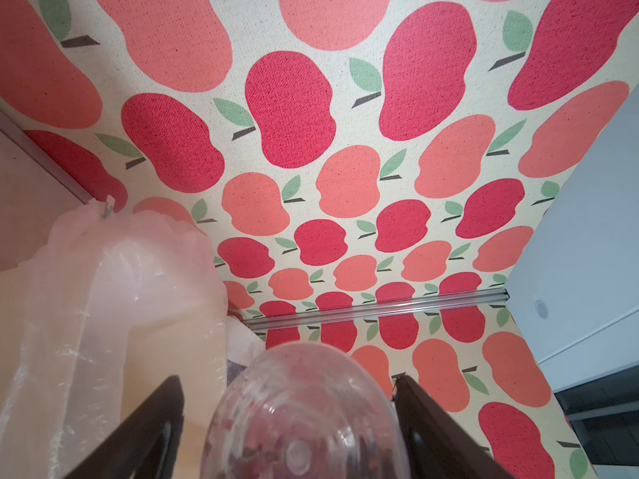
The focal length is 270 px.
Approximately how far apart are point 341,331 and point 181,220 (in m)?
0.649

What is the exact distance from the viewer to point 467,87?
443 millimetres

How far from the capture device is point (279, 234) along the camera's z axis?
0.648 meters

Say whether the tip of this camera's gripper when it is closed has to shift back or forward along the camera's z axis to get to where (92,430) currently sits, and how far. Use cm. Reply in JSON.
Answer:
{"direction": "forward", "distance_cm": 4.8}

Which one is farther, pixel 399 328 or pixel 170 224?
pixel 399 328

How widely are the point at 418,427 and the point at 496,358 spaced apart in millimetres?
962

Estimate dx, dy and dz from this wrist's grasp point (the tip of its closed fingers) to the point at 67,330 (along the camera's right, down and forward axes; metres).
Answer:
(-0.137, 0.001, 0.046)

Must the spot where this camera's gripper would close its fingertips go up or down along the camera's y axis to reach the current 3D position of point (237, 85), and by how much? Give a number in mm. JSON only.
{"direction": "up", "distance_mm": 258}

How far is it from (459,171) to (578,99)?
0.626 feet

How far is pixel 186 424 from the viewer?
28.6 cm

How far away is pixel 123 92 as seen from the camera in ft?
1.145

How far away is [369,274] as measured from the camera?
845 mm

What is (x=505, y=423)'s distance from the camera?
77.7 cm

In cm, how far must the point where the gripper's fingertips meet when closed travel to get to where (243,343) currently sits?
71.0

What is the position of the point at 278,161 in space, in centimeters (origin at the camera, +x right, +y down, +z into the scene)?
(-7.8, -13.6, 48.7)

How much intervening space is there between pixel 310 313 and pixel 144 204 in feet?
2.164

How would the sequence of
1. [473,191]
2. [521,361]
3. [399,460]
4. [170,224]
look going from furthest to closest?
[521,361], [473,191], [170,224], [399,460]

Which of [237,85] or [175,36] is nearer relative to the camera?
[175,36]

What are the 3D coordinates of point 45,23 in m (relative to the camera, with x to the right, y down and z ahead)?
(-0.325, -0.241, 0.278)

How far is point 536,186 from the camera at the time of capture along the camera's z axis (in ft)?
2.131

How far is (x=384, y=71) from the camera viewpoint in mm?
400

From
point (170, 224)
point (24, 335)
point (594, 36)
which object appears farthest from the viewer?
point (594, 36)

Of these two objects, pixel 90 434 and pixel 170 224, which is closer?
pixel 90 434

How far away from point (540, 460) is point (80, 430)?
38.55 inches

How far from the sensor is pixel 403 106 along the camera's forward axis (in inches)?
17.68

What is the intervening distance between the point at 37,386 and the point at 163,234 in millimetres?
132

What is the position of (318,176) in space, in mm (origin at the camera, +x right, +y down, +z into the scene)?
(-7, -118, 530)
